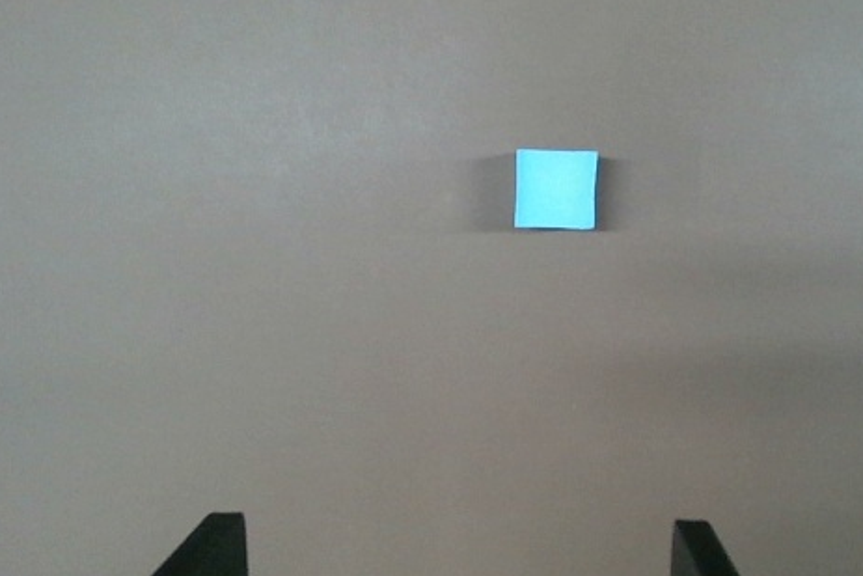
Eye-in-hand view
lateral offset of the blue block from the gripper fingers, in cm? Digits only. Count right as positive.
4.8

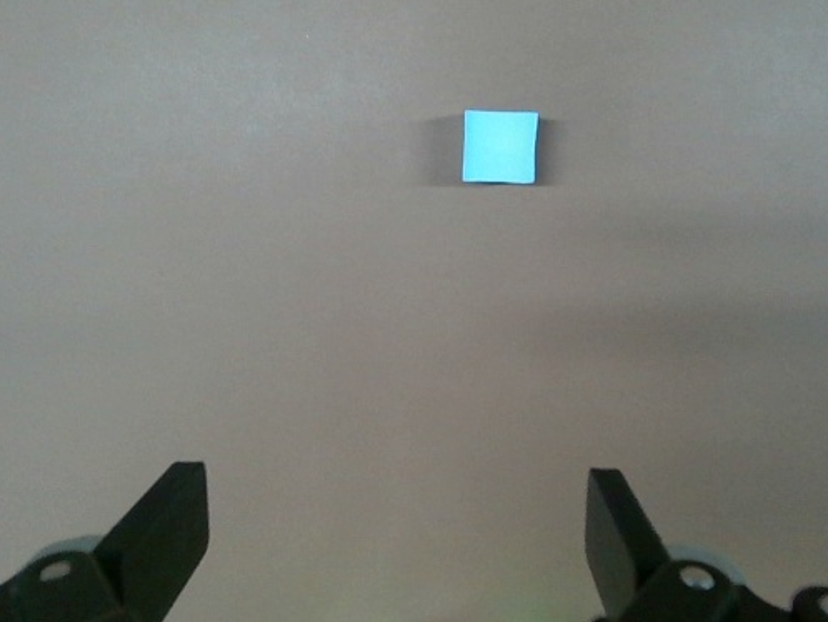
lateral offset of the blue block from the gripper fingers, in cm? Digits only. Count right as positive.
5.9

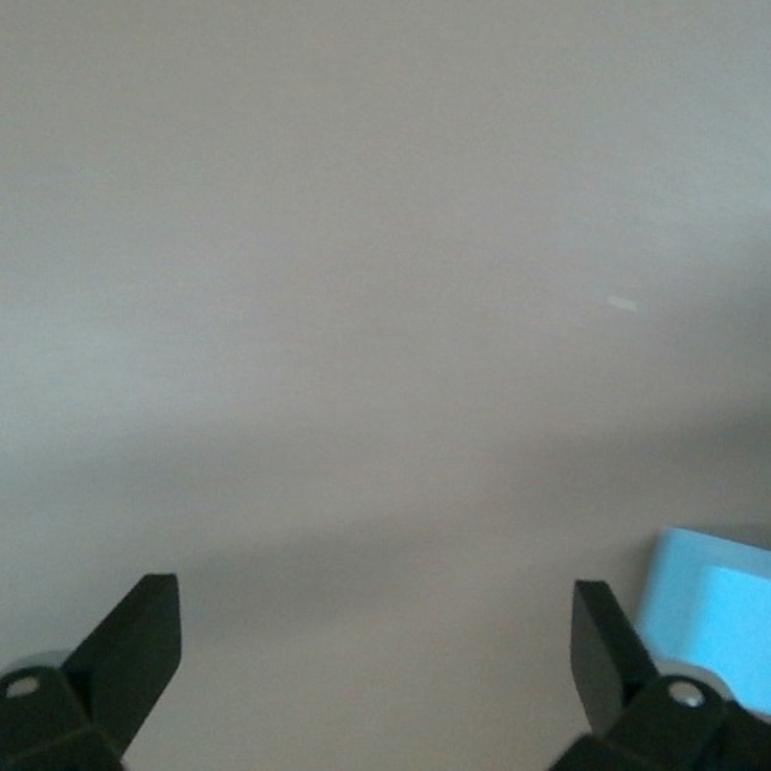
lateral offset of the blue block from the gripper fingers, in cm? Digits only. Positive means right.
14.6

